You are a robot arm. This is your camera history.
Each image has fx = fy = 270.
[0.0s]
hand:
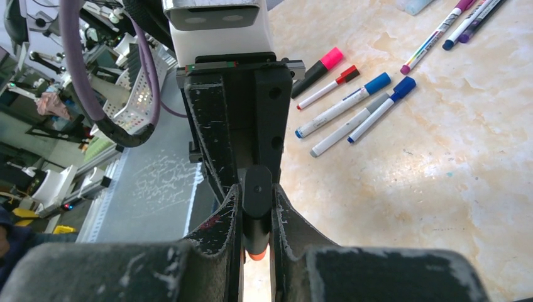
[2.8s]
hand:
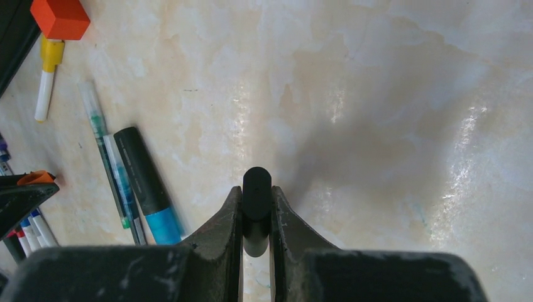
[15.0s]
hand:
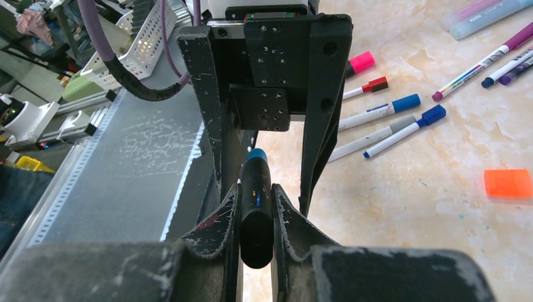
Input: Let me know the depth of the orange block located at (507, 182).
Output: Approx. 9.7 in
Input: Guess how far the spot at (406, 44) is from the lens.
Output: Approx. 15.9 in
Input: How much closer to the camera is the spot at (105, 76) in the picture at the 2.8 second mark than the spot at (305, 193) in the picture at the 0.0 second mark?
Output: 4.9 in
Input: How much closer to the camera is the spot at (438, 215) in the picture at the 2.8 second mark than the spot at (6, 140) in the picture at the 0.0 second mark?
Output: 143.8 in
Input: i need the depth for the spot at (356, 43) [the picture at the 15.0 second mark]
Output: Approx. 17.8 in
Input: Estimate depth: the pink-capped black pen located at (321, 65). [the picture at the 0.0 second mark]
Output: Approx. 17.0 in
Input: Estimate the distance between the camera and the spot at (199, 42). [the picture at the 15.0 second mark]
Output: Approx. 6.1 in
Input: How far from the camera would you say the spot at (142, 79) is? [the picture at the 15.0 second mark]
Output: Approx. 29.8 in
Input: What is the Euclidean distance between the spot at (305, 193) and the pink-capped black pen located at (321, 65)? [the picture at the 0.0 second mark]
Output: Approx. 8.3 in
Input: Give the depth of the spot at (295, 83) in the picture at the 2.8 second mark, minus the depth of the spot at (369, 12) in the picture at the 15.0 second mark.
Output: -12.9 in
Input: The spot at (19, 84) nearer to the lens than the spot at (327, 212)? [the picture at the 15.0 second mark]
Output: No
